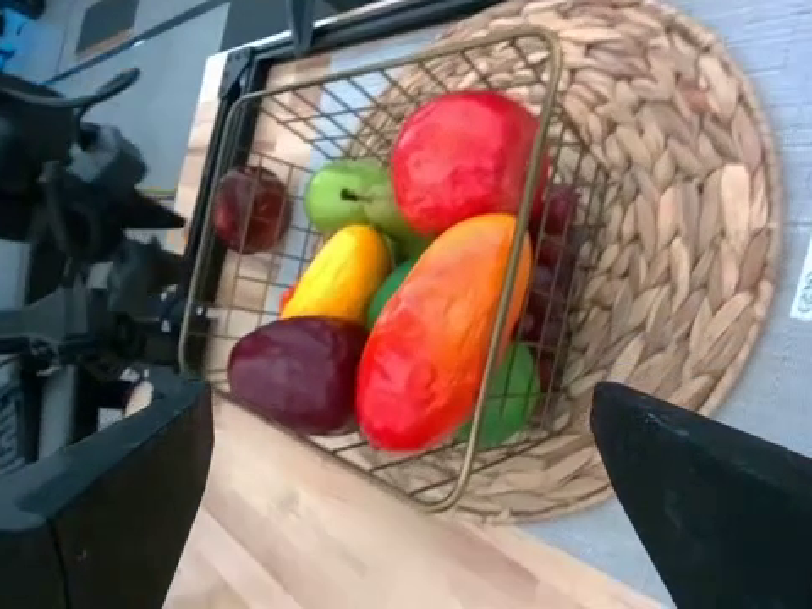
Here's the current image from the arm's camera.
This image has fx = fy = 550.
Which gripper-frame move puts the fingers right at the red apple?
right 0.040 metres / up 0.033 metres / forward 0.174 metres
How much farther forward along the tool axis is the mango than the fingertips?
0.120 metres
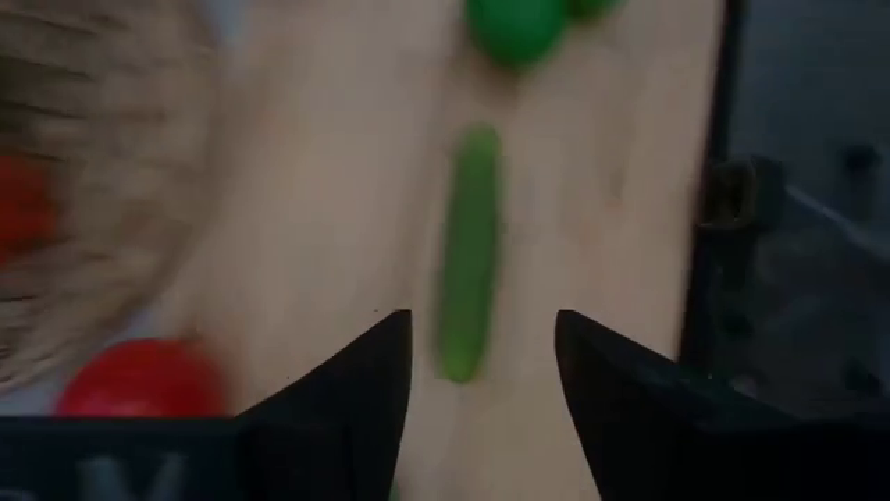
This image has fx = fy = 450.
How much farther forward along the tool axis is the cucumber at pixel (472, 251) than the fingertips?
0.176 metres
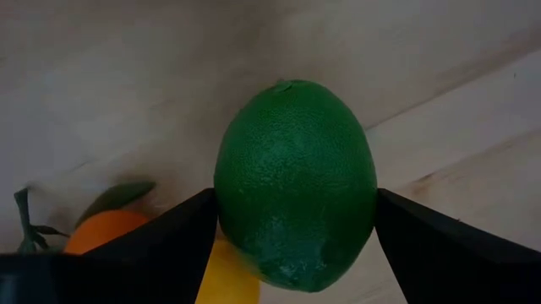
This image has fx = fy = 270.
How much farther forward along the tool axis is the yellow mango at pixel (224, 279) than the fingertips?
0.008 metres
